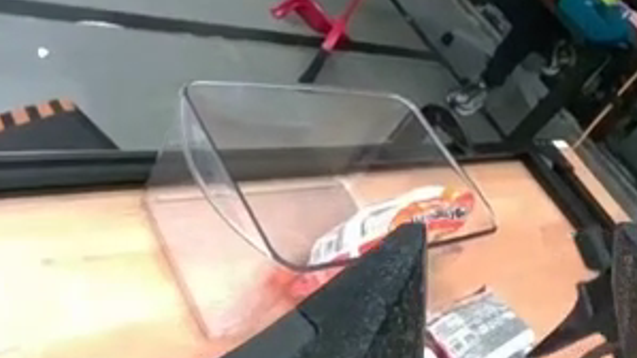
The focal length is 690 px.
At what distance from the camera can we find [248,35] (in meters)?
2.339

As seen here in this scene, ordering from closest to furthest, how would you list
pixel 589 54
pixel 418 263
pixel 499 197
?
pixel 418 263, pixel 499 197, pixel 589 54

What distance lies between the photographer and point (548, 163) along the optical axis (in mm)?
895

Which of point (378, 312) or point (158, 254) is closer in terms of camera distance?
point (378, 312)

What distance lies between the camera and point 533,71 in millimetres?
2723

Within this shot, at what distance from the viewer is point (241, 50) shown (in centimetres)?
226.8

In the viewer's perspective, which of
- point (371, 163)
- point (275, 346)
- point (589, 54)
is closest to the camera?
point (275, 346)

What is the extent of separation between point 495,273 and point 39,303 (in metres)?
0.420

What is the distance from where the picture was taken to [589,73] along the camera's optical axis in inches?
84.55

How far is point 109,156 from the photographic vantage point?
49.8 centimetres

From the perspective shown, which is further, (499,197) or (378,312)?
(499,197)

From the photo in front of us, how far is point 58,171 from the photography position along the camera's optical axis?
47.6 centimetres

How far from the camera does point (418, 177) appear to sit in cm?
61.2

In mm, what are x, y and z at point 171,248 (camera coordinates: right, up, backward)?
(-93, -44, -485)

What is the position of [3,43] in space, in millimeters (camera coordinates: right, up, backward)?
(-721, 321, -1756)

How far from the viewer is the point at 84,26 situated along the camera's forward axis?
194.4cm

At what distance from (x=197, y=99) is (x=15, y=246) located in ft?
0.435

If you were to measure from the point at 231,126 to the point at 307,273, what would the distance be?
141 millimetres

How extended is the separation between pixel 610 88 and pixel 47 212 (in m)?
2.316

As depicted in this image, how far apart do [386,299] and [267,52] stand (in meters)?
2.304

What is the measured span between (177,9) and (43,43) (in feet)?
1.640

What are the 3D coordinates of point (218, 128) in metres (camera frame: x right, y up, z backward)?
(-0.067, 0.036, -0.504)

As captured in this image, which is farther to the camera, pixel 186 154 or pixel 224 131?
pixel 224 131
